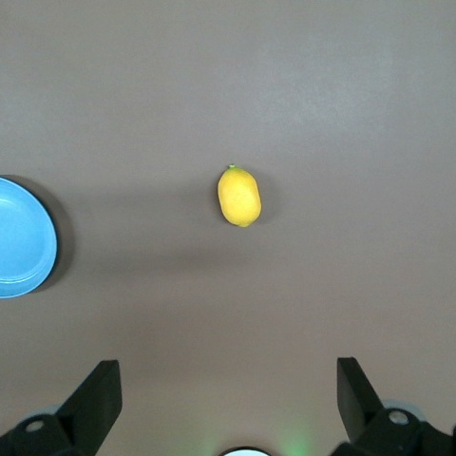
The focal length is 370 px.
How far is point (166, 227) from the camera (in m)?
0.59
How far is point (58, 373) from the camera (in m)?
0.65
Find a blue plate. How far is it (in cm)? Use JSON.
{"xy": [1, 232], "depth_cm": 57.9}
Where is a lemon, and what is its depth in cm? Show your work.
Position in the image: (237, 187)
Endpoints: (231, 164), (246, 226)
Apparent size = √((246 − 231)² + (226 − 164)²) = 64 px
Real size ≈ 9.5 cm
Depth = focal length × real size / apparent size = 370 × 9.5 / 64 = 54.9 cm
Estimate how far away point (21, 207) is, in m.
0.57
